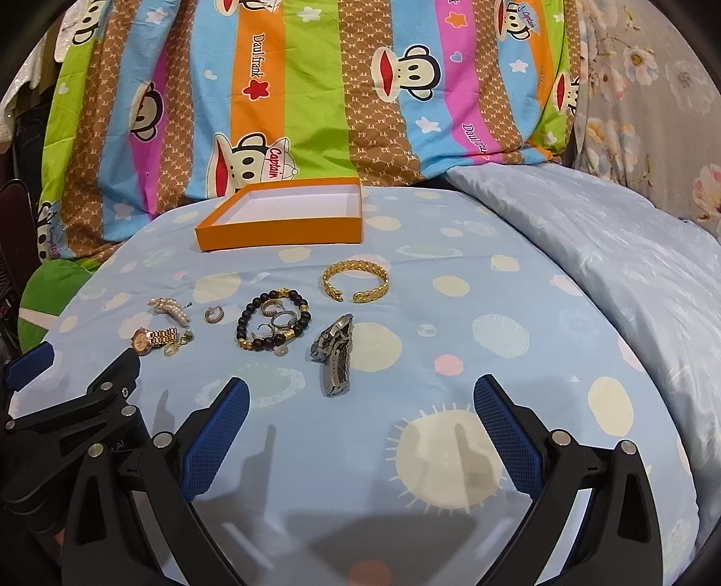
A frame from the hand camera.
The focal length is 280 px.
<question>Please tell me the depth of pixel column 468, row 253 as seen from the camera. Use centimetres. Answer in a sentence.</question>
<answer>Pixel column 468, row 253 has a depth from the camera of 29.9 centimeters.</answer>
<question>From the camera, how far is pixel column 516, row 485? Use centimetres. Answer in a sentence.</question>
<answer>Pixel column 516, row 485 has a depth from the camera of 6.6 centimeters.</answer>
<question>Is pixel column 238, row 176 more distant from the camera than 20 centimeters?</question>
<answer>yes</answer>
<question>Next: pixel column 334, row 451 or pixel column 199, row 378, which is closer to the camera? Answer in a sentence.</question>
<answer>Depth-wise, of pixel column 334, row 451 and pixel column 199, row 378, the nearer is pixel column 334, row 451.</answer>
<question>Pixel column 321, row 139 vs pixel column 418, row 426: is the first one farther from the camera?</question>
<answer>yes</answer>
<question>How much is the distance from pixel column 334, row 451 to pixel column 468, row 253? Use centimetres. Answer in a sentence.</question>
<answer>Between pixel column 334, row 451 and pixel column 468, row 253, the distance is 25.4 centimeters.</answer>
